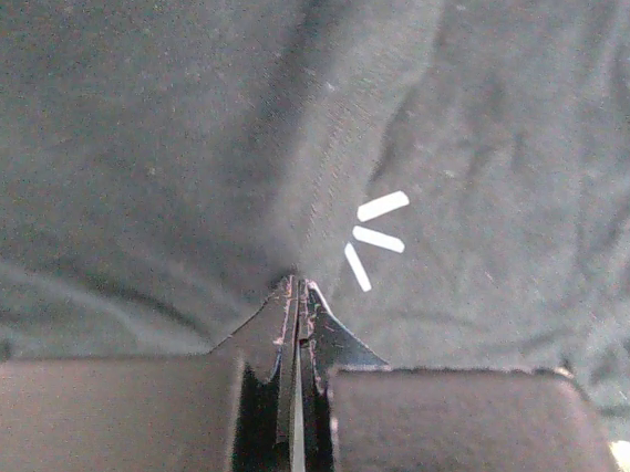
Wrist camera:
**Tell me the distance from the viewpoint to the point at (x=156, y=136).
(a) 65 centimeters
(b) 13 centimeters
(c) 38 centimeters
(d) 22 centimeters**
b

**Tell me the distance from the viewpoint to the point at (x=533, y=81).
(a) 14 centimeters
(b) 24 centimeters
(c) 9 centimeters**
a

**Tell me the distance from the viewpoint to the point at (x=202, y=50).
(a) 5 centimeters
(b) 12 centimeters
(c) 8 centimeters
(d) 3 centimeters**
b

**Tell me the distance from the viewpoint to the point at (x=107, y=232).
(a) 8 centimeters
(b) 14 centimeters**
b

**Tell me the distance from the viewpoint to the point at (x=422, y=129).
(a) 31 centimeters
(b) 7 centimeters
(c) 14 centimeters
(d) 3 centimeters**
c

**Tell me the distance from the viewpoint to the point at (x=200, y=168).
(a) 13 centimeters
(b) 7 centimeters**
a

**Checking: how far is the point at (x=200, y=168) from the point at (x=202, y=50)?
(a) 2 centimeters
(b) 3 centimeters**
b

